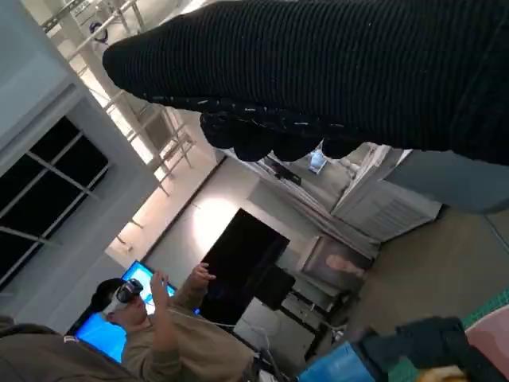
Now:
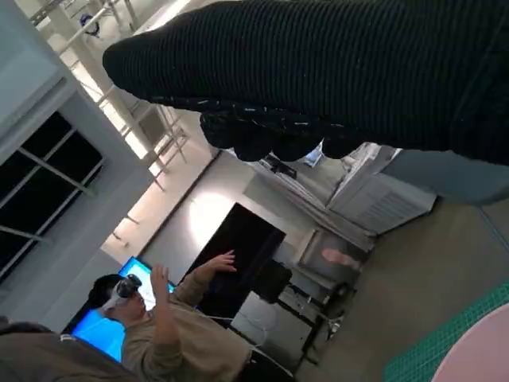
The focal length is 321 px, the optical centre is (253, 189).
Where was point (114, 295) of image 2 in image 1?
[115, 300]
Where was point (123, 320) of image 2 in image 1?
[124, 325]
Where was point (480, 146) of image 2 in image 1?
on the gripper
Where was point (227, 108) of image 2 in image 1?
on the gripper
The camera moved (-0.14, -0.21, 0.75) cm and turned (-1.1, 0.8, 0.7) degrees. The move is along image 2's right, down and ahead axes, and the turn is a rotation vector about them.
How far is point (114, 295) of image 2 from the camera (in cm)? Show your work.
Match in image 1: (115, 300)
Lens distortion: small
With the camera's turn undone = (115, 300) rotated by (1.1, -0.8, -0.7) degrees = (112, 295)
Parallax in x = 112 - 114 = -2 px, too small to triangulate
Estimated depth: about 124.6 cm
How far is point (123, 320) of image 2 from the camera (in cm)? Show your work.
Match in image 1: (124, 325)
Lens distortion: small
With the camera's turn undone = (124, 325) rotated by (1.1, -0.8, -0.7) degrees = (121, 320)
Parallax in x = 121 - 123 = -2 px, too small to triangulate
Estimated depth: about 125.0 cm
